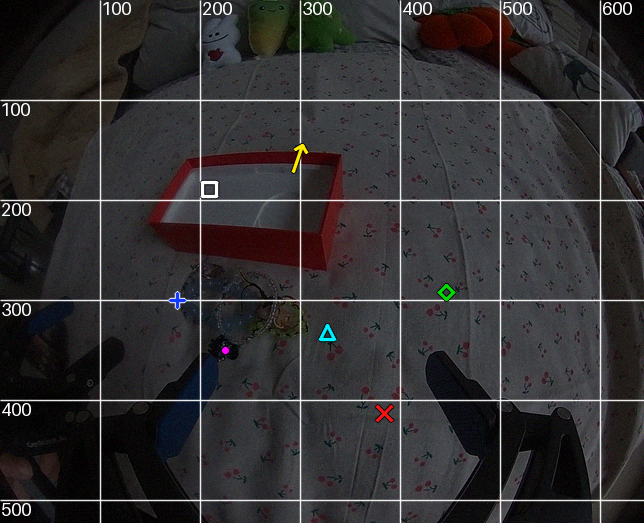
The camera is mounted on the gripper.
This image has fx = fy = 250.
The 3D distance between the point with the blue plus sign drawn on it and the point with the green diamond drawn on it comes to 256 mm.
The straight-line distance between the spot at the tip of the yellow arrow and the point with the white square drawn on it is 124 mm.
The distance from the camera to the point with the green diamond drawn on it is 196 mm.
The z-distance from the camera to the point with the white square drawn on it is 225 mm.
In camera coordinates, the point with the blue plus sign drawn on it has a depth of 221 mm.
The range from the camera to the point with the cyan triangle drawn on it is 197 mm.
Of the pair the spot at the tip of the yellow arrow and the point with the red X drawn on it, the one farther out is the spot at the tip of the yellow arrow.
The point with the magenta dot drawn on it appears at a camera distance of 190 mm.
